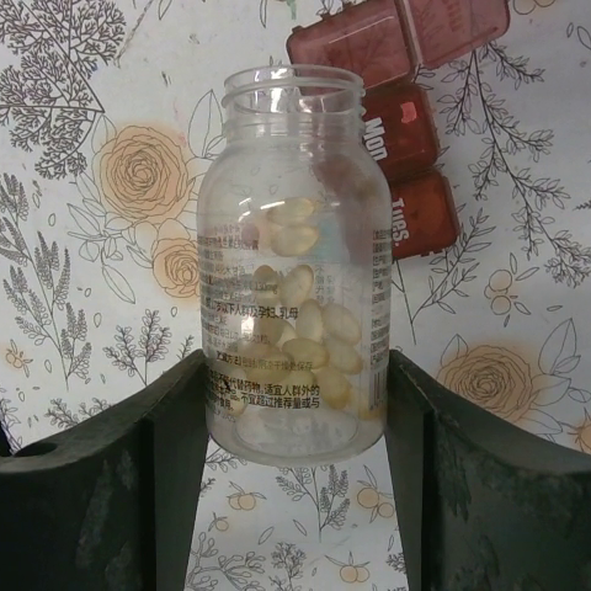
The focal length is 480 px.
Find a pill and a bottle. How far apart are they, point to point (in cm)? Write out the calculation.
Pill: pixel (298, 283), depth ≈ 10.8 cm
Bottle: pixel (296, 209), depth ≈ 10.7 cm
Offset across the image ≈ 1.6 cm
Depth offset = 10.8 - 10.7 = 0.1 cm
Distance = √(offset across the image² + depth offset²) = √(1.6² + 0.1²) = 1.6 cm
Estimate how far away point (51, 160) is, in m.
0.201
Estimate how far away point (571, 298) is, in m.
0.197
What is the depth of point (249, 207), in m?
0.107
